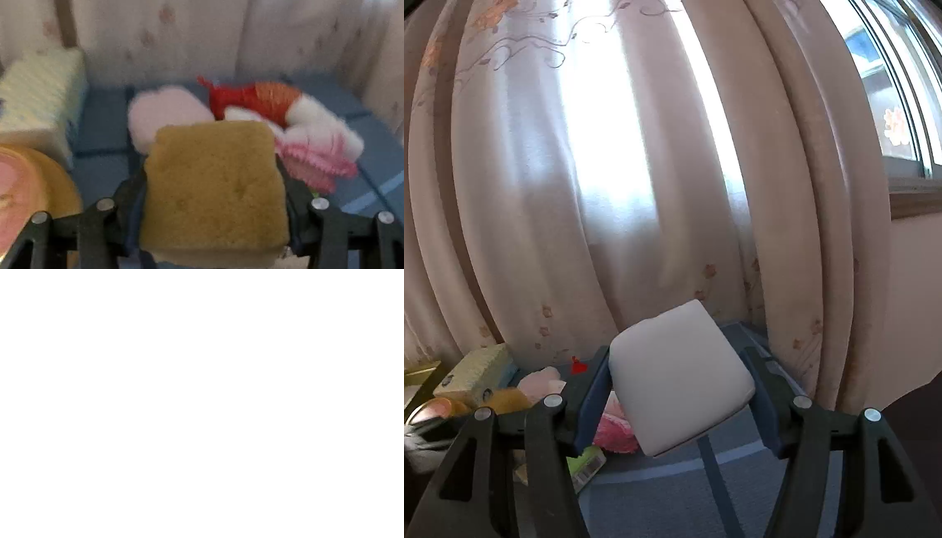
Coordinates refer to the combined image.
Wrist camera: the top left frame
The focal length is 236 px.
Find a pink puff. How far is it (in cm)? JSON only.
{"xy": [166, 110], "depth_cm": 18.8}
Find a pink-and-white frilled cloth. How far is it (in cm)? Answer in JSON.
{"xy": [315, 148], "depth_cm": 15.5}
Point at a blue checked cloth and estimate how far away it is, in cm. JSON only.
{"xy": [392, 175], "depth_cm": 19.0}
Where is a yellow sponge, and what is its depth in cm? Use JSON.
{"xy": [216, 182], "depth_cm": 8.5}
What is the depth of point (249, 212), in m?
0.075
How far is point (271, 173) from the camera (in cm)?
8.6
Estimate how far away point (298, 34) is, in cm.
29.7
